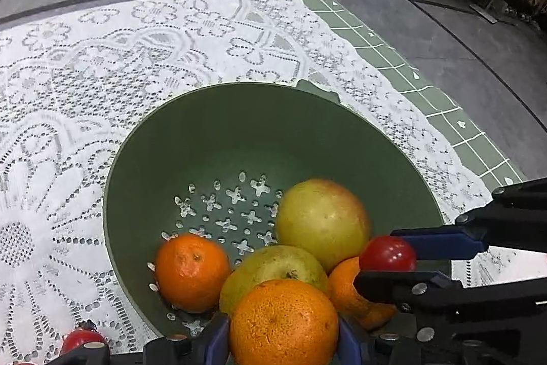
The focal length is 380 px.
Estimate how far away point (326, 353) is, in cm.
13.4
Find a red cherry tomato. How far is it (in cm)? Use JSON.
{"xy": [387, 252], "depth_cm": 19.3}
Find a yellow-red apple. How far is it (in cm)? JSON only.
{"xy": [322, 223], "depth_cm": 23.0}
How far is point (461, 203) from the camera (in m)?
0.37
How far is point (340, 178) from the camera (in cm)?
28.0
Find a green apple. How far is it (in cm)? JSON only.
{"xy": [272, 266], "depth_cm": 19.1}
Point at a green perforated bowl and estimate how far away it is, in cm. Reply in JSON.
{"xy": [264, 131], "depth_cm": 27.0}
